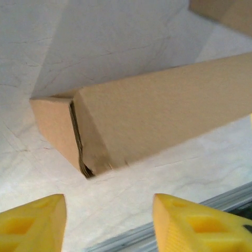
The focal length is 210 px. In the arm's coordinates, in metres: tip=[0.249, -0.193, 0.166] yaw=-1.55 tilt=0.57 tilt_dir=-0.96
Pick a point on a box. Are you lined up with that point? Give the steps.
Box: at (168, 105)
Where the gripper would land: (42, 141)
Error right in the image ~ 0.035 m
Error up in the image ~ 0.043 m
Image right, in the arm's axes = (cos(yaw), sin(yaw)) = (cos(-1.55), sin(-1.55)) = (0.021, -1.000)
Image up, in the arm's axes = (-sin(yaw), cos(yaw)) = (1.000, 0.021)
Move = error right * image right + error up * image up = 0.035 * (0.021, -1.000) + 0.043 * (1.000, 0.021) = (0.044, -0.034) m
Goal = tip + move = (0.249, -0.193) + (0.044, -0.034) = (0.293, -0.227) m
Length of the move = sqrt(0.044**2 + (-0.034)**2) = 0.056 m
Lined up (within 0.02 m)? 0.056 >= 0.02, so no
